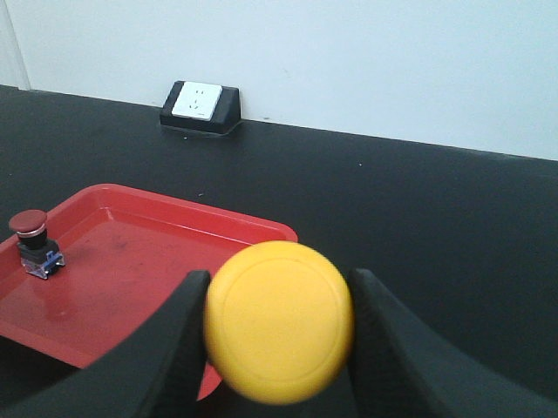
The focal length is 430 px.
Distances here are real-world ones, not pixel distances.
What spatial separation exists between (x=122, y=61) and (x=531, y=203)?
2.793 ft

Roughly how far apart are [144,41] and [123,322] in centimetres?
66.8

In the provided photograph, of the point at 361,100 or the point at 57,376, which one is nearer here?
the point at 57,376

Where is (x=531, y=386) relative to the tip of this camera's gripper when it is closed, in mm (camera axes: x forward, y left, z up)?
(281, -235, -147)

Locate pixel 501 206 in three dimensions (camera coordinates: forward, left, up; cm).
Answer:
(65.4, -33.8, -1.7)

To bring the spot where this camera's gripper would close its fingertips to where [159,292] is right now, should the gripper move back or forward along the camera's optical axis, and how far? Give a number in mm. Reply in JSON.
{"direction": "forward", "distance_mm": 375}

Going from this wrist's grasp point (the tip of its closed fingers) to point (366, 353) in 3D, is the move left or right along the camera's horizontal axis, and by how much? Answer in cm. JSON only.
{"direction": "right", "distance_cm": 2.0}

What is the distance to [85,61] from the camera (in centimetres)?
99.9

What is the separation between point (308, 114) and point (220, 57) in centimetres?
21.4

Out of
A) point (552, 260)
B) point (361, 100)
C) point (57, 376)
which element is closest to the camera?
point (57, 376)

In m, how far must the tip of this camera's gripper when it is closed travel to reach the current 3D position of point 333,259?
0.44

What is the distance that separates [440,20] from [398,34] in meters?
0.07

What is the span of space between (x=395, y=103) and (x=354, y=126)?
0.09 m

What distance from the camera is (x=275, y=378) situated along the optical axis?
0.288ft

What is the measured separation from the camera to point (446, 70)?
762mm

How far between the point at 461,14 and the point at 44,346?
74.2 cm

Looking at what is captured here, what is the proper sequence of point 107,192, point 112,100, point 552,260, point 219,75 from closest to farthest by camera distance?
point 552,260
point 107,192
point 219,75
point 112,100

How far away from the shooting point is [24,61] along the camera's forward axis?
1060 millimetres

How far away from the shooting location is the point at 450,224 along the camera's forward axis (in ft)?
2.02

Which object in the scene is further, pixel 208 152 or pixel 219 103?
pixel 219 103

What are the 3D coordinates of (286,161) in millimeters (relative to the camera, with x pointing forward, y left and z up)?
(774, -16, 61)

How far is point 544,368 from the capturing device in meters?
0.42

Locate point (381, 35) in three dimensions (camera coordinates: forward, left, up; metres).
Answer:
(0.767, -0.184, 0.284)

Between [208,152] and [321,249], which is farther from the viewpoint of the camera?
[208,152]

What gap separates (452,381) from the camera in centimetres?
7.0

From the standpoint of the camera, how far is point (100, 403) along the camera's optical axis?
0.218ft

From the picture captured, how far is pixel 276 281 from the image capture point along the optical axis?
0.348 feet
